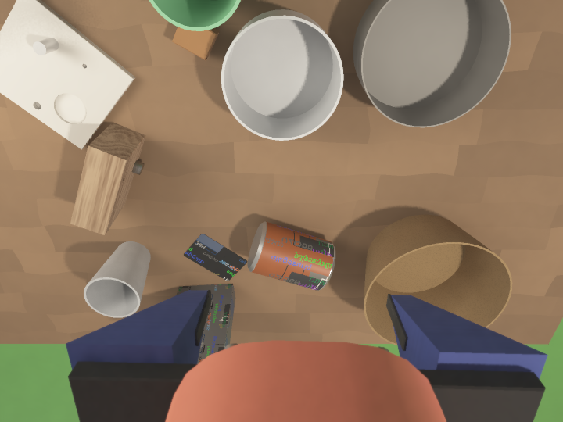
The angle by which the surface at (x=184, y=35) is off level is 0 degrees.
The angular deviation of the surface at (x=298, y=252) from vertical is 41 degrees.
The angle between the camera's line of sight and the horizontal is 58 degrees.
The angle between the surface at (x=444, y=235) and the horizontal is 78 degrees.
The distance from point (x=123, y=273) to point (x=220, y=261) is 14.7 cm.
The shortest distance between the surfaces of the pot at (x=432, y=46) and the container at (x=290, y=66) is 1.9 cm.
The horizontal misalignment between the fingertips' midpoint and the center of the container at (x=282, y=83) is 0.3 cm.
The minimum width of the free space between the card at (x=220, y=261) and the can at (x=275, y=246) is 3.1 cm.
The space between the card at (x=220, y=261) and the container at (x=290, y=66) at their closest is 20.3 cm.
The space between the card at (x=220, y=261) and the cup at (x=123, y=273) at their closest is 5.1 cm.
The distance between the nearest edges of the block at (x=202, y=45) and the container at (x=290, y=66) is 1.8 cm.
